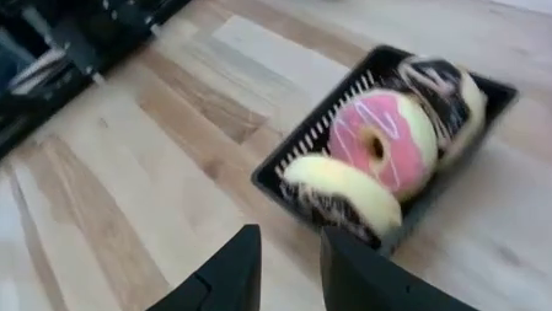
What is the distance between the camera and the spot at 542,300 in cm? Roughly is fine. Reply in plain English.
The spot at 542,300 is at a depth of 24 centimeters.
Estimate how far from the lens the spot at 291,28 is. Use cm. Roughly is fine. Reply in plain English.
The camera is separated from the spot at 291,28 by 48 centimeters.
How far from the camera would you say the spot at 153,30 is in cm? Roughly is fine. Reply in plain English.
The range from the camera to the spot at 153,30 is 57 centimeters.
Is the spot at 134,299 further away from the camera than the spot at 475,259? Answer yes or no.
Yes
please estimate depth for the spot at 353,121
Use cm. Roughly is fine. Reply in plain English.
The distance from the camera to the spot at 353,121 is 29 centimeters.
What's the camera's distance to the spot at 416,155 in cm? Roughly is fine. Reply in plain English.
The spot at 416,155 sits 26 centimeters from the camera.
